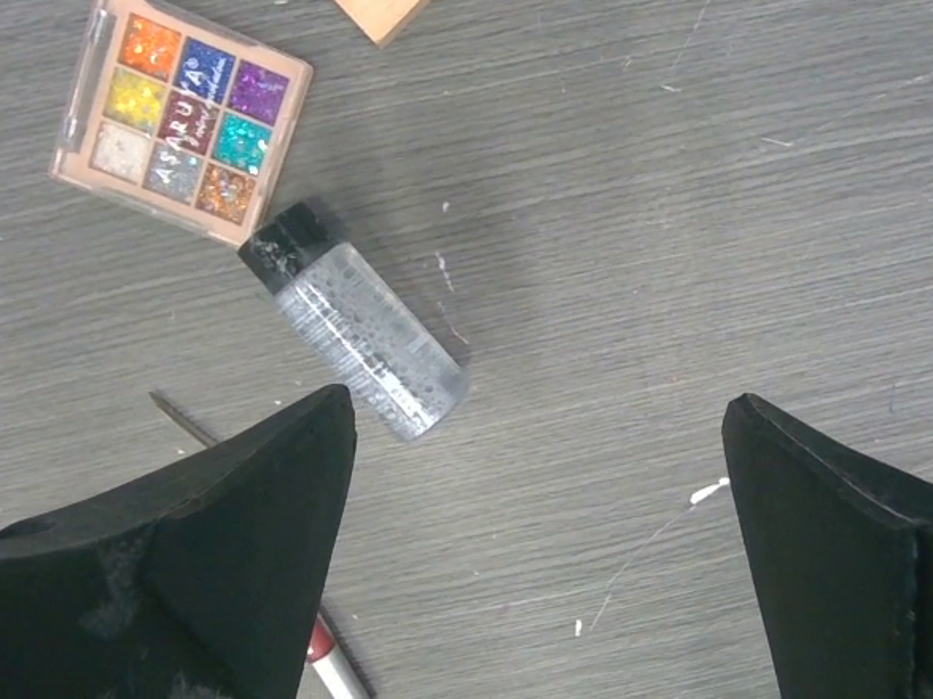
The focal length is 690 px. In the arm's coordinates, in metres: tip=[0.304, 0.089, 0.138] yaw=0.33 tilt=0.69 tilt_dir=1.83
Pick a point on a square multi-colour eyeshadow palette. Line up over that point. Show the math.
Square multi-colour eyeshadow palette: at (185, 94)
Spot straight below the gripper: (521, 312)
Gap right in the picture ~ -0.118 m
Gap up in the picture ~ 0.081 m
Picture right, in the arm's axes = (cos(yaw), sin(yaw)) = (cos(0.33), sin(0.33)) = (0.946, 0.324)
Picture up, in the arm's axes = (-sin(yaw), cos(yaw)) = (-0.324, 0.946)
Move = gap right * picture right + gap up * picture up = -0.118 * (0.946, 0.324) + 0.081 * (-0.324, 0.946) = (-0.138, 0.038) m
New position = tip + move = (0.304, 0.089) + (-0.138, 0.038) = (0.166, 0.127) m
Distance to move = sqrt((-0.138)**2 + 0.038**2) = 0.143 m
Lined up before the move (within 0.02 m)? 0.143 >= 0.02, so no
